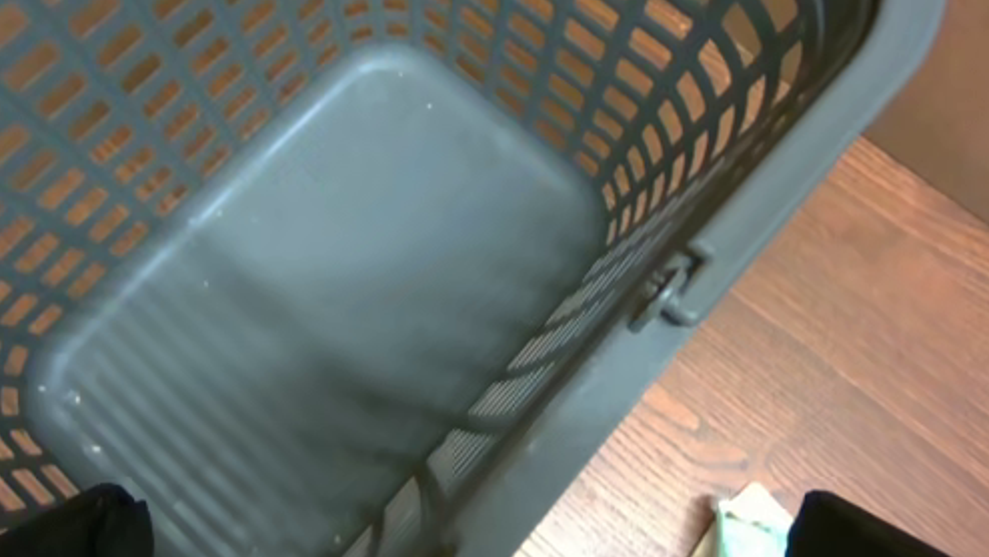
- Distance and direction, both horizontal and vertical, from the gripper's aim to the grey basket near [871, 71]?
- right 10.7 cm and up 5.1 cm
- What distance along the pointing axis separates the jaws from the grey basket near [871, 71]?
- about 10.2 cm
